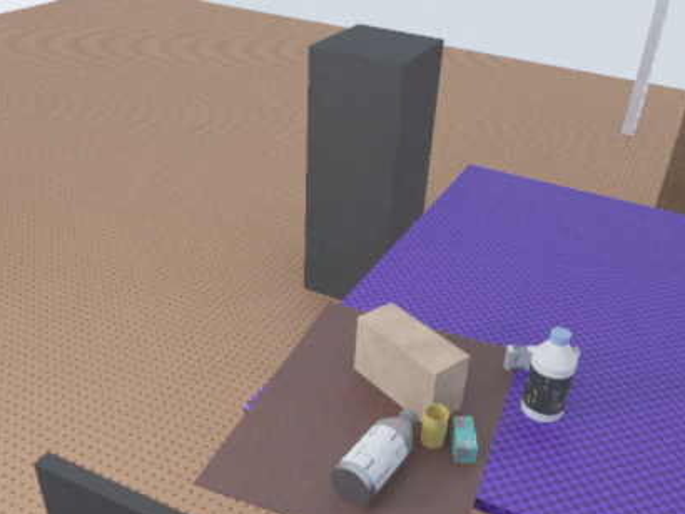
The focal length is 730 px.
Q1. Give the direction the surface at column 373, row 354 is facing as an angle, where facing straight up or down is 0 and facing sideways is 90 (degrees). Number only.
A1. 90

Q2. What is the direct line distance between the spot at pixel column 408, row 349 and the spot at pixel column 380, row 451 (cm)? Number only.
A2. 18.1

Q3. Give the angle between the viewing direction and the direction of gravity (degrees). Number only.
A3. 60

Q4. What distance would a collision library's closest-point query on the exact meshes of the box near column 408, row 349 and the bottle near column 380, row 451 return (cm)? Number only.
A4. 2.8

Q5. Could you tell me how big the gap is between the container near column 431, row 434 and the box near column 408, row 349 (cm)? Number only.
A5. 0.8

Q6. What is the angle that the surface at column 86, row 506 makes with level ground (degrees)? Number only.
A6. 90

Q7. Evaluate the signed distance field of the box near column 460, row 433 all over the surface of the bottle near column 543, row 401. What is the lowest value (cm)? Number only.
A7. 10.7

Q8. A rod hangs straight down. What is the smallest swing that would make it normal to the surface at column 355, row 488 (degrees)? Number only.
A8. 89

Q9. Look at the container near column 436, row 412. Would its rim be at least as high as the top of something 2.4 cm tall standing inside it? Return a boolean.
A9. true

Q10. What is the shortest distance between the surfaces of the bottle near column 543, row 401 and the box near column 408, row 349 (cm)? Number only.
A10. 10.1

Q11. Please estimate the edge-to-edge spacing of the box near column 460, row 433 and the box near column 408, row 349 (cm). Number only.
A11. 2.3

